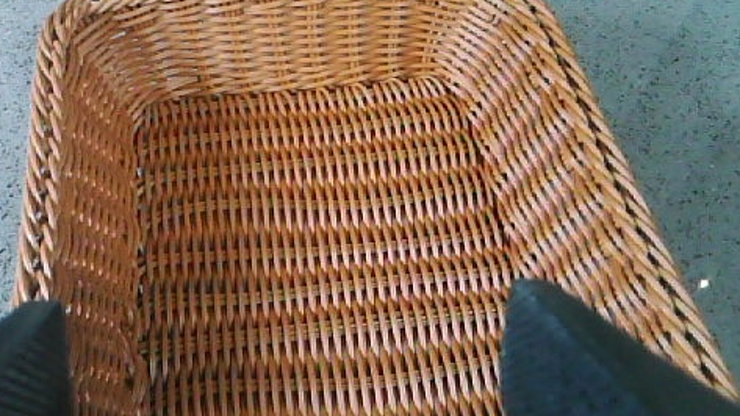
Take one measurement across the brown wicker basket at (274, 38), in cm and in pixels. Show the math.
True span ≈ 24.4 cm
Edge pixels: (16, 276), (663, 244)
Span in pixels = sqrt((663 - 16)^2 + (276 - 244)^2) = 648 px
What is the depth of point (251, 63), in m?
0.40
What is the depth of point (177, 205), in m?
0.37
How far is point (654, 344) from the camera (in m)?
0.28
